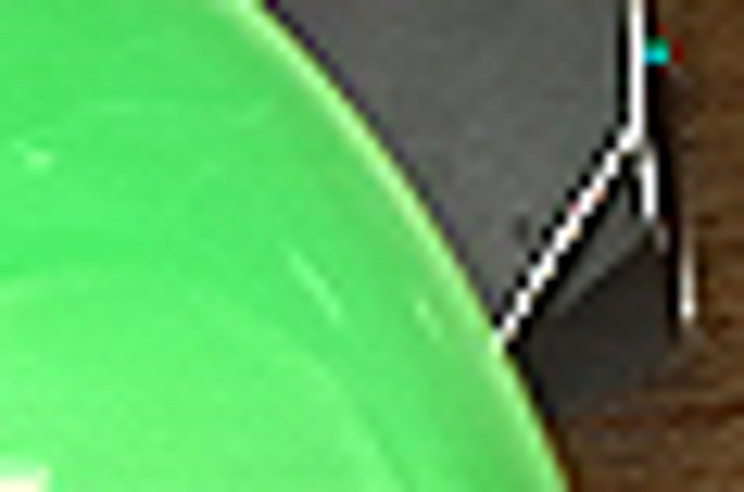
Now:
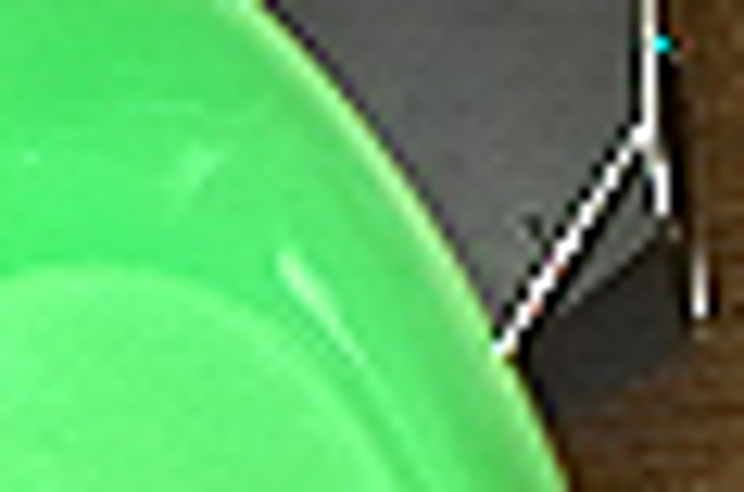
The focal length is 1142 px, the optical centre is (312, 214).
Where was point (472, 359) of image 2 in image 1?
on the gripper
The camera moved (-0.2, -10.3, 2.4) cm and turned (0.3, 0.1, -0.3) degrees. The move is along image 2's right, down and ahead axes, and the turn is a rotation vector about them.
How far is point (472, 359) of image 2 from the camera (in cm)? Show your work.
Match in image 1: it moves with the camera, so can't triangulate
Depth: about 12.6 cm
